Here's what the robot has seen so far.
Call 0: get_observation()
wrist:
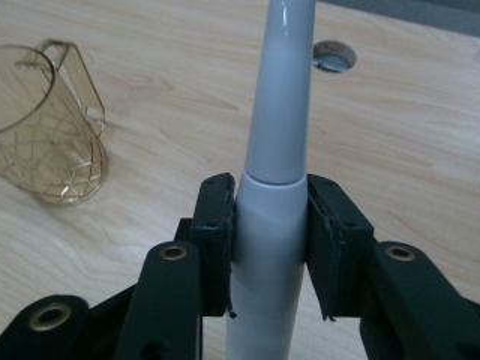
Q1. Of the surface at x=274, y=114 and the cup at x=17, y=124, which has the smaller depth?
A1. surface at x=274, y=114

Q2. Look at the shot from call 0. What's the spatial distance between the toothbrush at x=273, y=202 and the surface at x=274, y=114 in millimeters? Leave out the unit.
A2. 23

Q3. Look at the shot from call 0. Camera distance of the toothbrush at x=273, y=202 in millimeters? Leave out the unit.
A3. 85

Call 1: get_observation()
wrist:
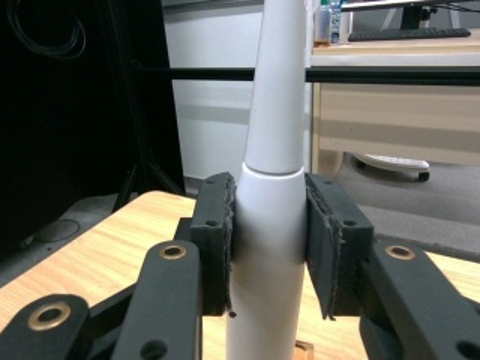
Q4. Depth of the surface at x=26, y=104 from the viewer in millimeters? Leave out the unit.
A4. 1164

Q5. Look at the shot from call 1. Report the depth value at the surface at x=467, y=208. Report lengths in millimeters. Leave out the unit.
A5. 1483

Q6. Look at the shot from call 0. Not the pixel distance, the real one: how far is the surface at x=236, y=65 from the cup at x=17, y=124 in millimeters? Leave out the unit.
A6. 217

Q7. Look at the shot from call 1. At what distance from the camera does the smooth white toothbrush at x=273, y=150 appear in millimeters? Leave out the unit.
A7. 84

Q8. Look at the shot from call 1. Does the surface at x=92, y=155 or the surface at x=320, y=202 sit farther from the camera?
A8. surface at x=92, y=155

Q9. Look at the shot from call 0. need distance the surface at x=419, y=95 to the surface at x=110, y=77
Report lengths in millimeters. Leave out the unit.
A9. 309

